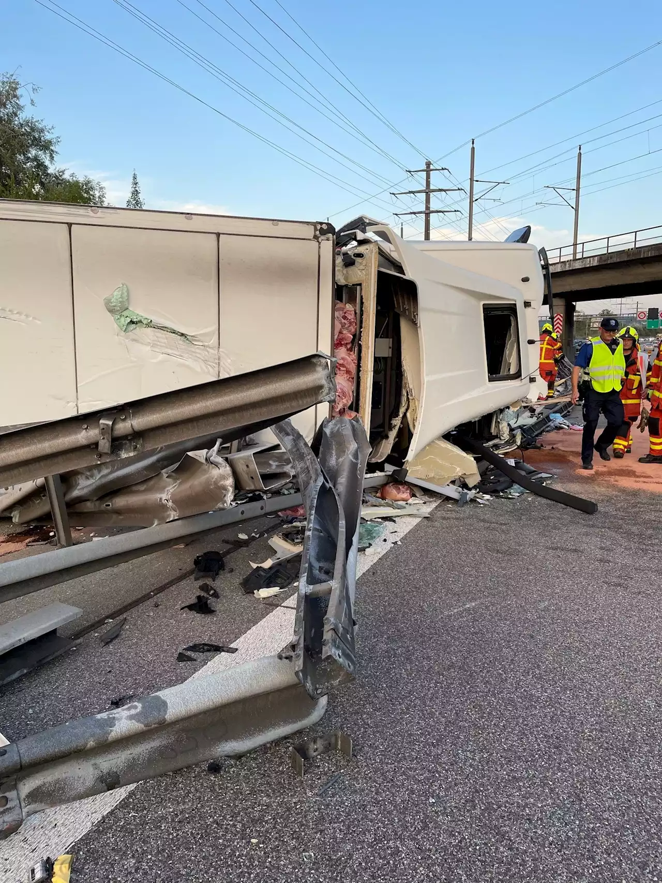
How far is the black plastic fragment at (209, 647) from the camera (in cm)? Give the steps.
Edge pixels: (181, 649), (238, 649)
True span ~ 28.2 cm
Span in the image = 238 - 181 = 57 px
Focal length ~ 580 px
Distance = focal length * true span / span in the image = 580 * 28.2 / 57 = 286.9 cm
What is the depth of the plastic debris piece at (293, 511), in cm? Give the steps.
Edge pixels: (278, 515), (304, 510)
True span ~ 23.4 cm
Span in the image = sqrt((304 - 278)**2 + (515 - 510)**2) = 26 px
Distance = focal length * true span / span in the image = 580 * 23.4 / 26 = 522.0 cm
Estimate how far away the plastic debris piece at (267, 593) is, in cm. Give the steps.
Edge pixels: (253, 595), (281, 589)
True span ~ 17.7 cm
Span in the image = sqrt((281 - 253)**2 + (595 - 589)**2) = 29 px
Distance = focal length * true span / span in the image = 580 * 17.7 / 29 = 354.0 cm
